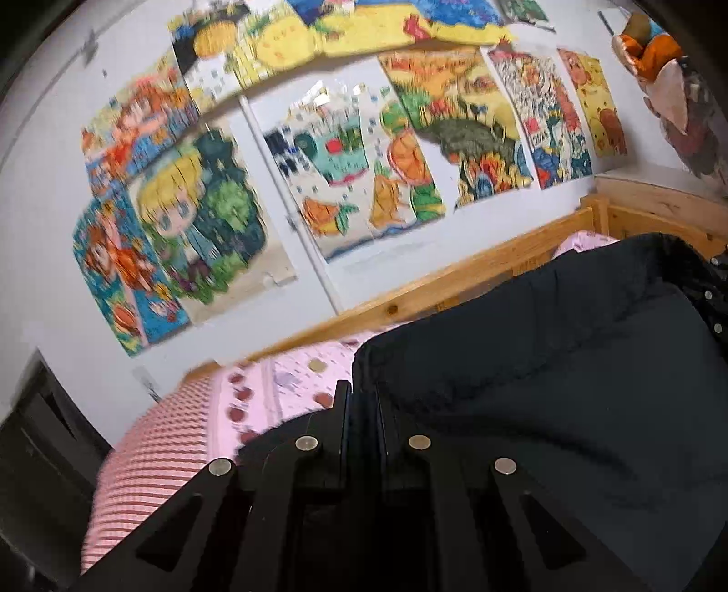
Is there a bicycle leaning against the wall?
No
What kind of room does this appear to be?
A bedroom
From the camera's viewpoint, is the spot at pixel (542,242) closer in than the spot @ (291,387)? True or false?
False
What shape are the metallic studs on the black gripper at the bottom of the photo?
Round
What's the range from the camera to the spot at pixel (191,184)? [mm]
That's 417 mm.
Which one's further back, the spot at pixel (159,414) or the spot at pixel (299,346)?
It's the spot at pixel (299,346).
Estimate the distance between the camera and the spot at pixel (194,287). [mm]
Roughly 491 mm.
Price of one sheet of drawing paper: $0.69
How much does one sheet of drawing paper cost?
One sheet of drawing paper costs $0.69.
